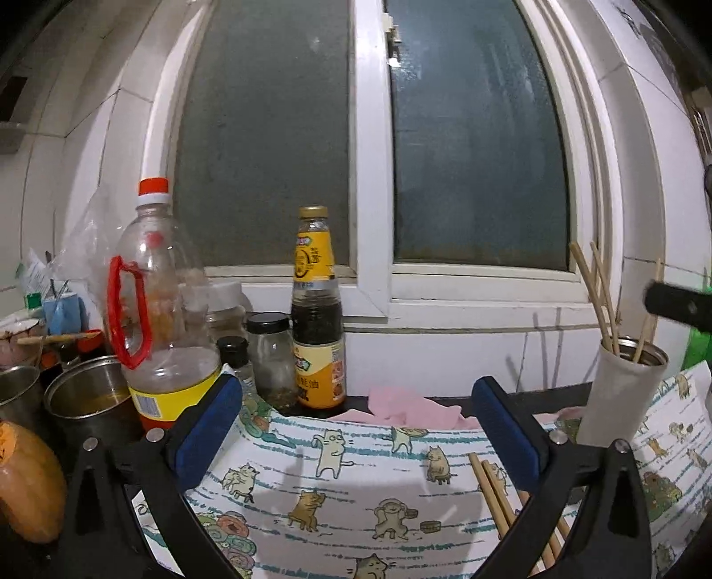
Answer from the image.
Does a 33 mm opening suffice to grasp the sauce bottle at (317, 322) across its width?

no

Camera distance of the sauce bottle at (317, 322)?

Its depth is about 29.8 cm.

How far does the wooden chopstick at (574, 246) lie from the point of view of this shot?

Around 17.7 cm.

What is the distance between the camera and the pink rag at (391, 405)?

I'd say 30.3 cm.

